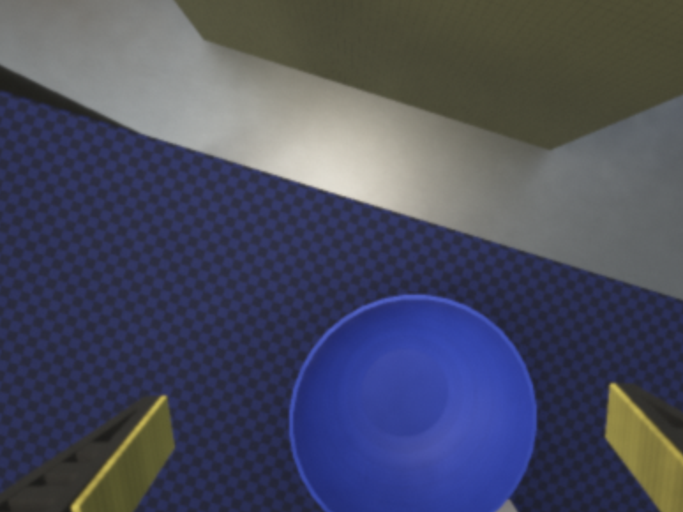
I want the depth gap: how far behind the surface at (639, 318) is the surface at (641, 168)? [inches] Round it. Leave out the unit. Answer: 30
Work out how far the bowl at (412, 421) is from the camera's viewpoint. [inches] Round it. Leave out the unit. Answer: 16
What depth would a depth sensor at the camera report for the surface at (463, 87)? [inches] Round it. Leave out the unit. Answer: 37
